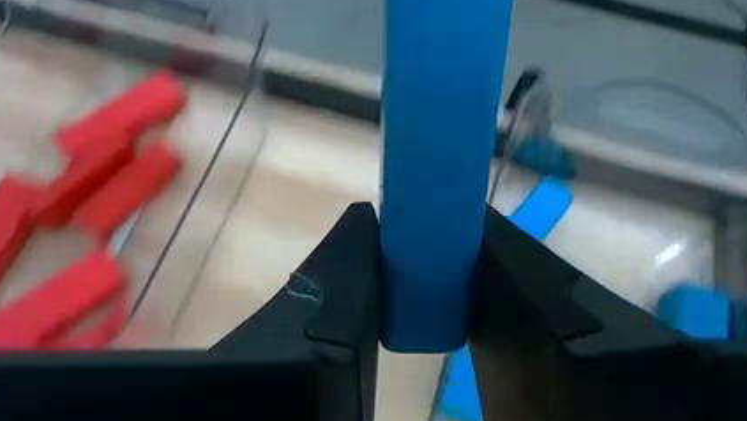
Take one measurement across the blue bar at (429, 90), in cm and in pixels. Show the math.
True span ≈ 1.6 cm
Edges: (383, 88), (500, 93)
Span in pixels = √((500 - 383)² + (93 - 88)²) = 117 px
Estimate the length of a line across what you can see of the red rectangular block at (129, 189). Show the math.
True span ≈ 7.3 cm
Edges: (86, 230), (171, 151)
Span in pixels = √((171 - 86)² + (230 - 151)²) = 116 px
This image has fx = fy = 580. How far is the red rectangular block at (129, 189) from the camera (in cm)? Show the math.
Distance = focal length · true span / span in pixels = 580 · 7.3 / 116 = 36.5 cm
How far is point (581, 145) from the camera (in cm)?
39.9
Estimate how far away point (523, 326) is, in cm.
7.1
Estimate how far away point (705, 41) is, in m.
1.62
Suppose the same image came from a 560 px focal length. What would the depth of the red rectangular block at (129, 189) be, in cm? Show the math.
Distance = focal length · true span / span in pixels = 560 · 7.3 / 116 = 35.2 cm
